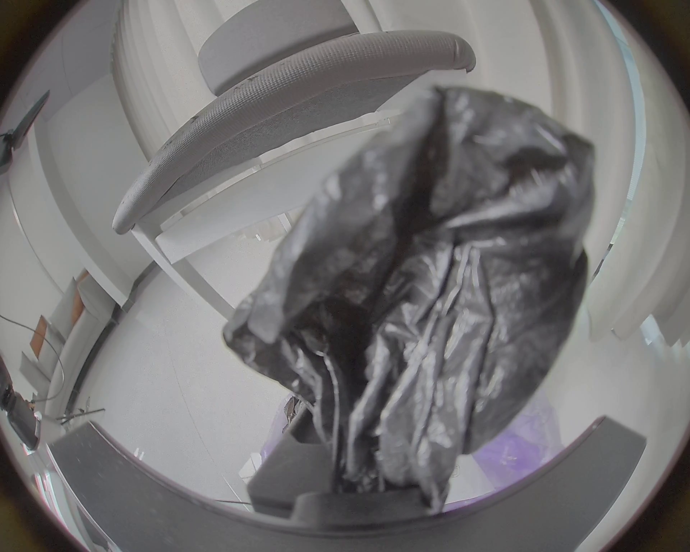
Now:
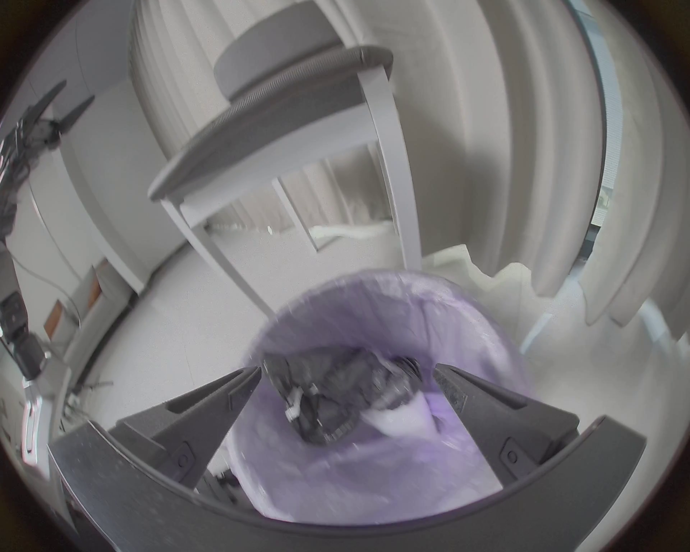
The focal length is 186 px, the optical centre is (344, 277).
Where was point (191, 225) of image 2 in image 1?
[172, 261]
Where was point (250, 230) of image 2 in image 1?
[235, 239]
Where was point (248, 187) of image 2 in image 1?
[251, 218]
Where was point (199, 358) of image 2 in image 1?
[193, 386]
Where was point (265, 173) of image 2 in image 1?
[279, 200]
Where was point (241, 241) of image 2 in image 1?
[227, 249]
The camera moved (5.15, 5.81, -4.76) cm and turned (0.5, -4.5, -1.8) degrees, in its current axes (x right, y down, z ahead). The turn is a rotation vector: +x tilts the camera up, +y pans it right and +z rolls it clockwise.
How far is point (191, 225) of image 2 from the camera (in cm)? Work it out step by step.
In image 1: (172, 261)
Lens distortion: too large to triangulate
Depth ≈ 23.9 cm
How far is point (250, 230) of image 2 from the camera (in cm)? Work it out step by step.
In image 1: (235, 239)
Lens distortion: too large to triangulate
Depth ≈ 137.9 cm
